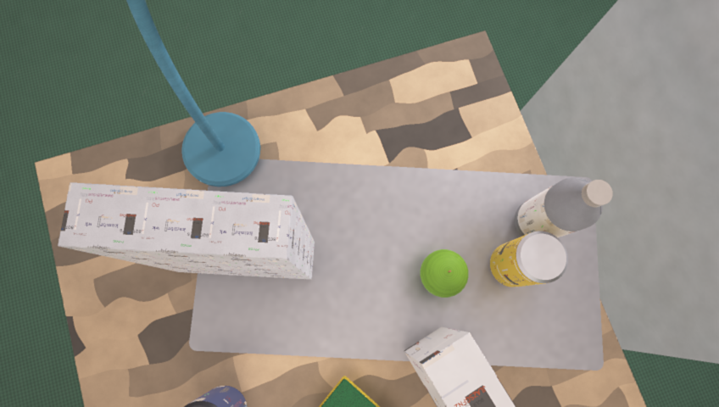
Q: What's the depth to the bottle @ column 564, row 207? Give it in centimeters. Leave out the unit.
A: 59.0
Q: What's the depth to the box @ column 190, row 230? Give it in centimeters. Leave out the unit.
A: 41.5
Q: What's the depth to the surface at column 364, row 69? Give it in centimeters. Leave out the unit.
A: 78.3
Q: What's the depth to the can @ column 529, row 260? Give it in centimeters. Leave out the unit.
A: 60.0
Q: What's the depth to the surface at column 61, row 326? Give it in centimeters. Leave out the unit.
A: 139.4
